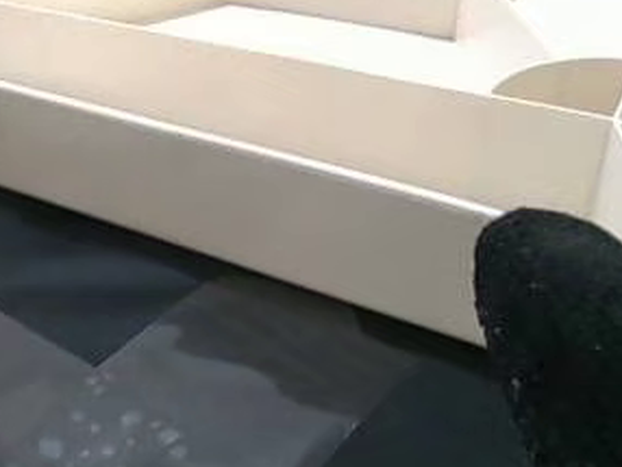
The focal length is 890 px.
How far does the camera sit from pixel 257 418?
0.617 ft

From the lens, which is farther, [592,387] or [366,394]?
[366,394]

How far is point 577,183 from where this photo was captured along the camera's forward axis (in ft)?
0.713

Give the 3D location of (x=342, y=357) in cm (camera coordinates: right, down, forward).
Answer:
(0.6, 2.8, 20.4)

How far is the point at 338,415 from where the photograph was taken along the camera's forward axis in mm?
189

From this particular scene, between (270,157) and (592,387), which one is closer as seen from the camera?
(592,387)

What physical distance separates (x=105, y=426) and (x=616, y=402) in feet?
0.426

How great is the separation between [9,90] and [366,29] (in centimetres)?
14.7

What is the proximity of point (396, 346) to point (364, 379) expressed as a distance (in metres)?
0.014

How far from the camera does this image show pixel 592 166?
212 mm

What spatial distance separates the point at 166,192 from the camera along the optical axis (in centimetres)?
22.5

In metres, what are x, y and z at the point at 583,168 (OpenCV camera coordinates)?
(0.062, -0.015, 0.214)

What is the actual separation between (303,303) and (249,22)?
160 millimetres

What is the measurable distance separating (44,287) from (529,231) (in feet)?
0.511

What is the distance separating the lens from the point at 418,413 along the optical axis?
190mm

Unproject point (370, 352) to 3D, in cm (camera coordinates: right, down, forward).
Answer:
(1.3, 2.7, 20.5)

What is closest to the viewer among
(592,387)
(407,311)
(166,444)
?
(592,387)

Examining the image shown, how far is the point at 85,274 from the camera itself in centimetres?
22.7

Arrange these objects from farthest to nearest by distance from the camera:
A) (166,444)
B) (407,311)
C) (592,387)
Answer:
(407,311) > (166,444) > (592,387)

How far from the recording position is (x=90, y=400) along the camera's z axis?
19.0cm

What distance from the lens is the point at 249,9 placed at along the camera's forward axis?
0.353 metres

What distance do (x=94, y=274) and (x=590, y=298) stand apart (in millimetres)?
165
